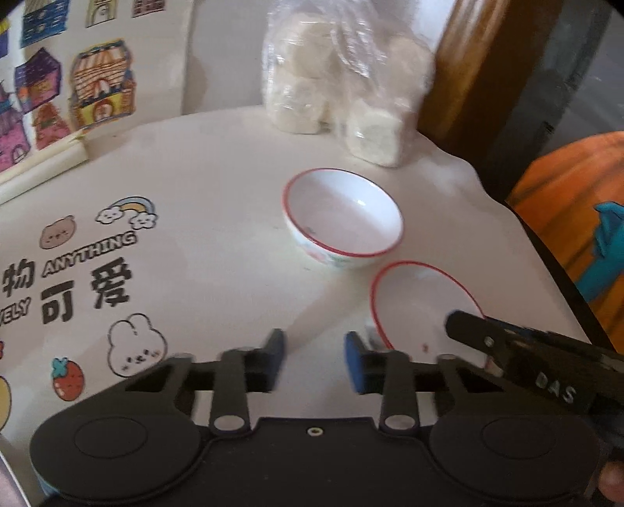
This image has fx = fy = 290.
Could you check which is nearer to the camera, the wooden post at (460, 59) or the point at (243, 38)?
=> point at (243, 38)
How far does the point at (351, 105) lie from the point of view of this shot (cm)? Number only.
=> 26.4
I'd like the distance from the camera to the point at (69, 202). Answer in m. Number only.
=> 0.190
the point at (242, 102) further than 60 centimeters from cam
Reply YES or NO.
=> NO
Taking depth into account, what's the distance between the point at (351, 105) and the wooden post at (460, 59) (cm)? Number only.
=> 21.8
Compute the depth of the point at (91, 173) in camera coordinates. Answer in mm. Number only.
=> 214
